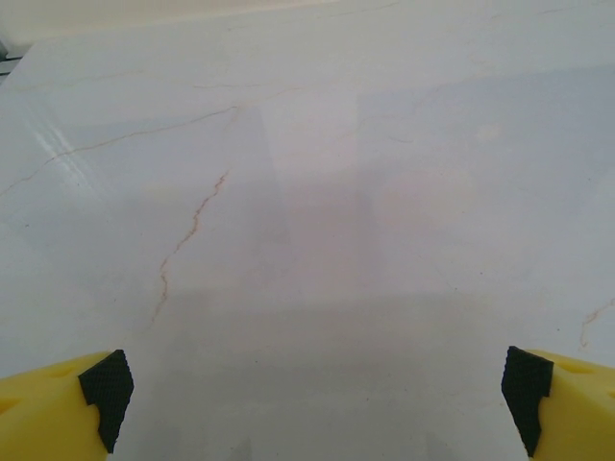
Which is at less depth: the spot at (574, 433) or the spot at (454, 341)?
The spot at (574, 433)
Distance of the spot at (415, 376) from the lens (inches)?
5.7 inches
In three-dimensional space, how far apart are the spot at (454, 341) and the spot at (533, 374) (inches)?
2.9 inches
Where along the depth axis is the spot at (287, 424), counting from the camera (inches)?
5.5 inches
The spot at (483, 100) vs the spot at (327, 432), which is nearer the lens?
The spot at (327, 432)
